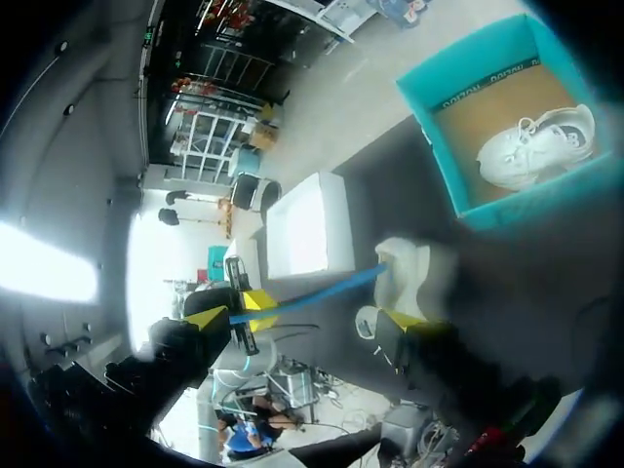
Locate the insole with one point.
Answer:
(323, 293)

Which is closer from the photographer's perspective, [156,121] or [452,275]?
[452,275]

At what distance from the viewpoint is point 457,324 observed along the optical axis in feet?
0.983

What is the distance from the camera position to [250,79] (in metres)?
3.721

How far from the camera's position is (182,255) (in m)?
3.935

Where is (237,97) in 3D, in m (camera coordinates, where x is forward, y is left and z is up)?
(2.740, 1.136, 2.285)

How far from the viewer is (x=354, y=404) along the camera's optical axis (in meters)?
1.338

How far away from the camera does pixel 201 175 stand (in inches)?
173.07

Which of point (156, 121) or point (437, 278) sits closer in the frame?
point (437, 278)

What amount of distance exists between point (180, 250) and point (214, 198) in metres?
1.510

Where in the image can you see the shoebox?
(521, 199)

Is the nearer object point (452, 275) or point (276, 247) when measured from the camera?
point (452, 275)

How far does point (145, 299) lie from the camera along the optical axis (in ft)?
10.533

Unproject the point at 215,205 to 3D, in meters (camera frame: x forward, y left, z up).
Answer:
(4.612, 2.166, 0.723)

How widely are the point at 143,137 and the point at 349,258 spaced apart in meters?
4.814

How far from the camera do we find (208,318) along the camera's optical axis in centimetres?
8.8

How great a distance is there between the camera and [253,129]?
9.612ft

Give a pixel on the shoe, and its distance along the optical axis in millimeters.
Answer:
(410,266), 351 millimeters

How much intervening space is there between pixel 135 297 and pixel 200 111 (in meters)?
3.846

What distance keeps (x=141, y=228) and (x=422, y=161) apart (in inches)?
199.54
